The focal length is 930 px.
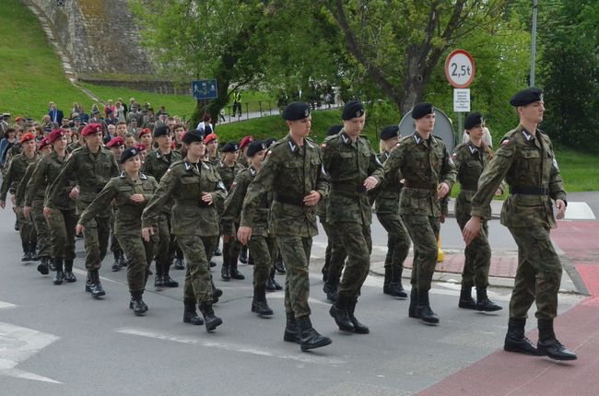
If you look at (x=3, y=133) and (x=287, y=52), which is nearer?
(x=3, y=133)

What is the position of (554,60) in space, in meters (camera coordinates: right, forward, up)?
(11.80, 42.91, 6.38)

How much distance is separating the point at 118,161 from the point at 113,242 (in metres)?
1.35

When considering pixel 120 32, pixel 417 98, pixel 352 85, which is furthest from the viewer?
pixel 120 32

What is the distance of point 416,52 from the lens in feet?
87.7

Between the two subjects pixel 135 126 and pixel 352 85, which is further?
pixel 352 85

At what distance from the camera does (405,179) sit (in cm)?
959

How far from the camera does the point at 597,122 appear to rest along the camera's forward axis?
139 ft

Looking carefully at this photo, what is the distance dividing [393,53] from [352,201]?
19096 millimetres

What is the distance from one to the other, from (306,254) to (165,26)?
27.2 m

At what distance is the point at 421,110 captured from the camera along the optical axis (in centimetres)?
939

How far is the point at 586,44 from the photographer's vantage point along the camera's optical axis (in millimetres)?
42781

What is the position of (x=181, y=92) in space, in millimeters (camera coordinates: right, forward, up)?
(-6880, 53844, 6130)

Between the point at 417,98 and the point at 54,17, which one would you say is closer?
the point at 417,98

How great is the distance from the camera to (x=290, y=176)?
8406 mm

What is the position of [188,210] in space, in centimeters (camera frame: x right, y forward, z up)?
(-113, 940, -13)

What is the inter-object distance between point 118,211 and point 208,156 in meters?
2.58

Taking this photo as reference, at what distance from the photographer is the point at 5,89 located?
152 feet

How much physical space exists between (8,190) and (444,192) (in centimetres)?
814

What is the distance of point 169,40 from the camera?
34625 millimetres

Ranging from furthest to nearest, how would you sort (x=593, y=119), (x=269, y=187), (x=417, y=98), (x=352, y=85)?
(x=593, y=119)
(x=352, y=85)
(x=417, y=98)
(x=269, y=187)

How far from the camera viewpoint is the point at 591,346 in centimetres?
794

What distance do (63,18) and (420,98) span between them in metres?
38.1
